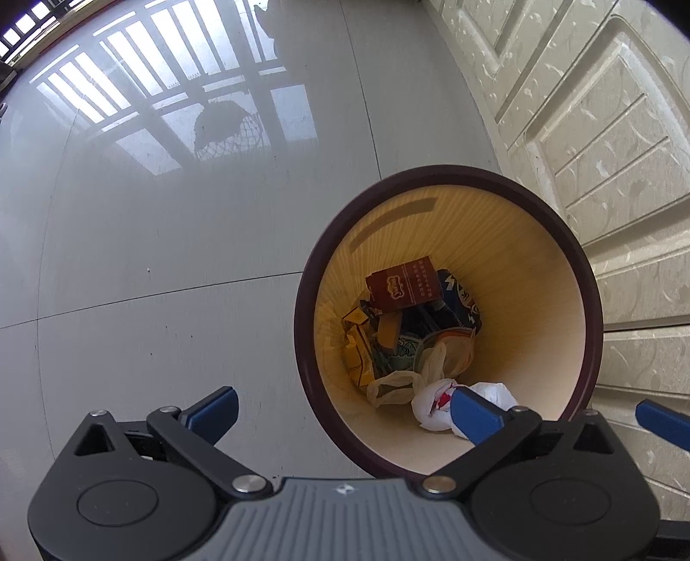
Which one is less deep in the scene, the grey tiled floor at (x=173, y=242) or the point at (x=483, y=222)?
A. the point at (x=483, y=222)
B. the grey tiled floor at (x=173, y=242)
A. the point at (x=483, y=222)

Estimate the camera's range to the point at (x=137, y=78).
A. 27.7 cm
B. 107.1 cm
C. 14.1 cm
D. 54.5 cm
D. 54.5 cm

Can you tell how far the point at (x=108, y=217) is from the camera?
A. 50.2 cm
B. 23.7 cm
A. 50.2 cm

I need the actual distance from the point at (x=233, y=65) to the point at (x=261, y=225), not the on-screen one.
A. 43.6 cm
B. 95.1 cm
A. 43.6 cm

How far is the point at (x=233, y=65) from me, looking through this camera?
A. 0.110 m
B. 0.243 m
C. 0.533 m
C. 0.533 m

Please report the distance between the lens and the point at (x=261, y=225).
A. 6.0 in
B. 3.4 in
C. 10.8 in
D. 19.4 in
D. 19.4 in

